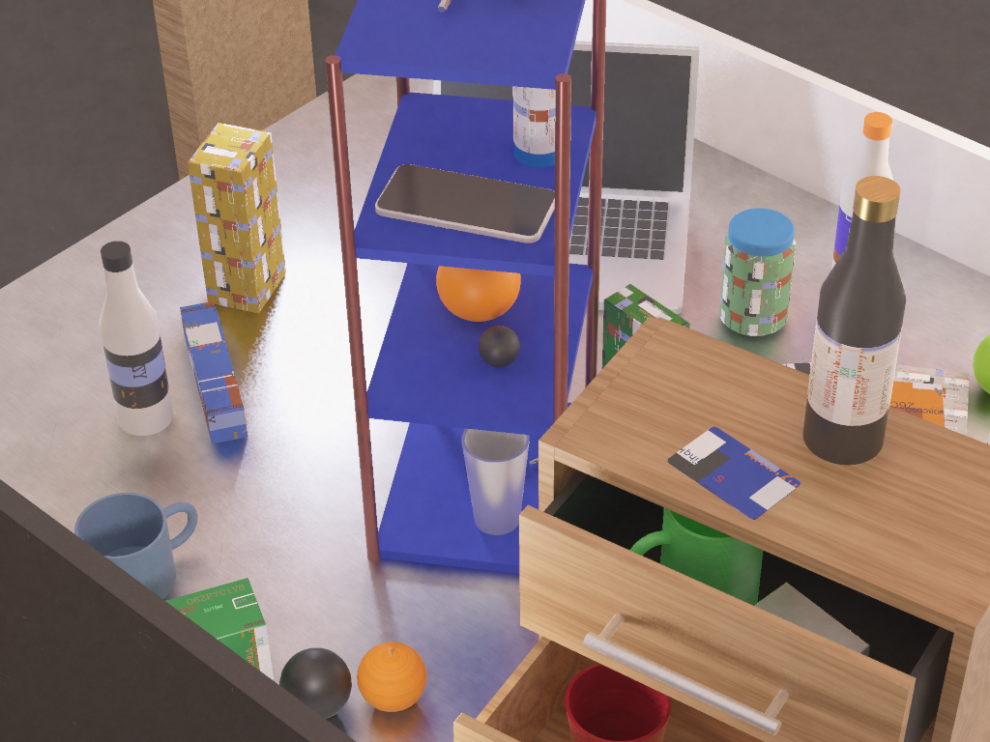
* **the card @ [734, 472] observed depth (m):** 1.46
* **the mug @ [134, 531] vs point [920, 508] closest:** point [920, 508]
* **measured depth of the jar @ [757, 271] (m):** 2.18
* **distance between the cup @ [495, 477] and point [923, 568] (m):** 0.63
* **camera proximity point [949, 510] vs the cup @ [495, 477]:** point [949, 510]
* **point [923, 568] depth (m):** 1.39
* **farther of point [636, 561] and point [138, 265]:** point [138, 265]
